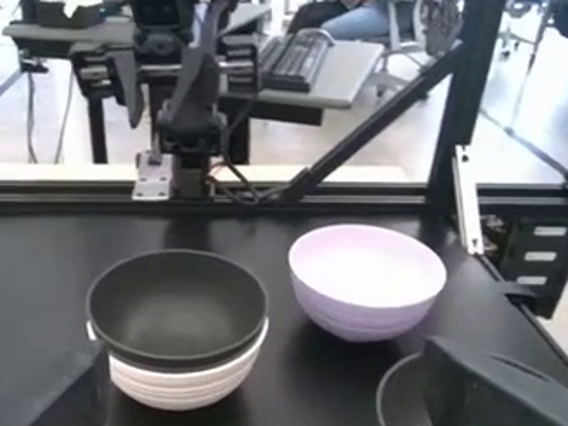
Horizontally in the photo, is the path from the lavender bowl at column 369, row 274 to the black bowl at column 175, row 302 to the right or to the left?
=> left
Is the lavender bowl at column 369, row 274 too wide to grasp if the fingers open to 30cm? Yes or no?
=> No
